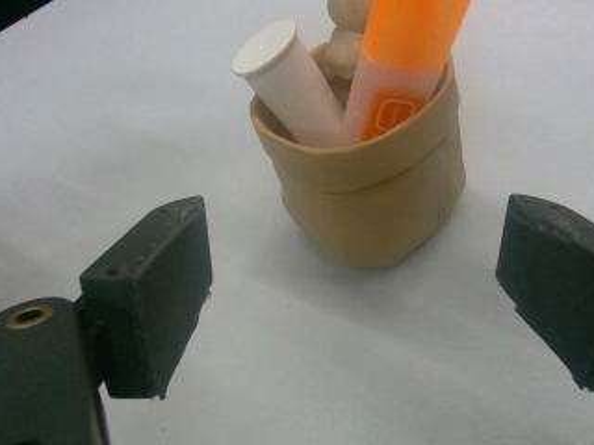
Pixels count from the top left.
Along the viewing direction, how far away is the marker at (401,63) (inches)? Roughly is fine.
5 inches

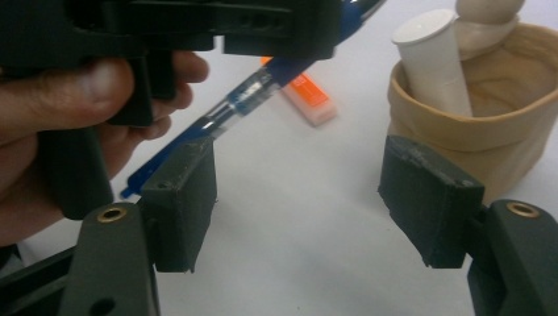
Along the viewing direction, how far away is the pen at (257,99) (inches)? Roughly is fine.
4 inches

